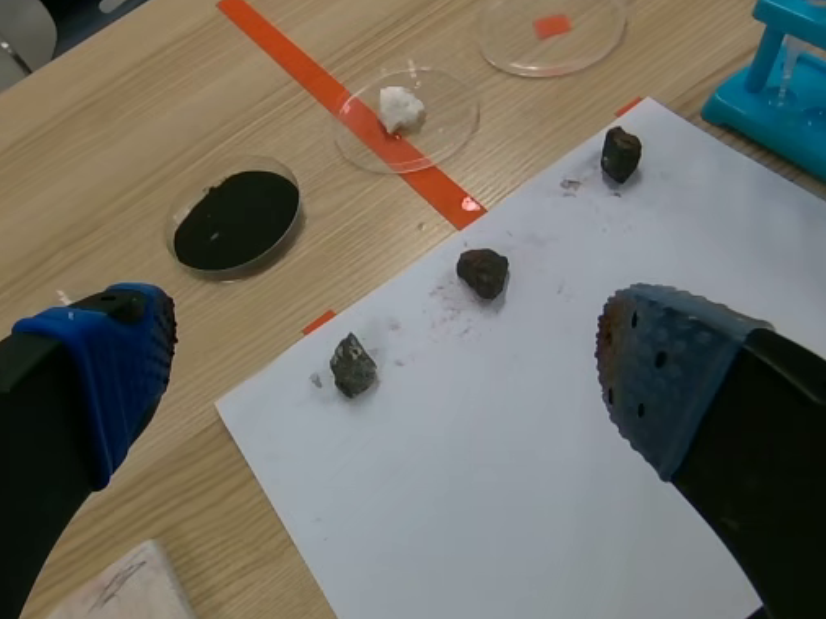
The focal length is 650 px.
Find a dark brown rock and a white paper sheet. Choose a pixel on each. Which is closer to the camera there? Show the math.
Dark brown rock: pixel (480, 268), depth ≈ 31.8 cm
White paper sheet: pixel (492, 546), depth ≈ 26.8 cm
Depths: 26.8 < 31.8
Answer: white paper sheet
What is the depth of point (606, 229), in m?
0.330
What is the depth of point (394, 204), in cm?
37.6
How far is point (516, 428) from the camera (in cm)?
29.0
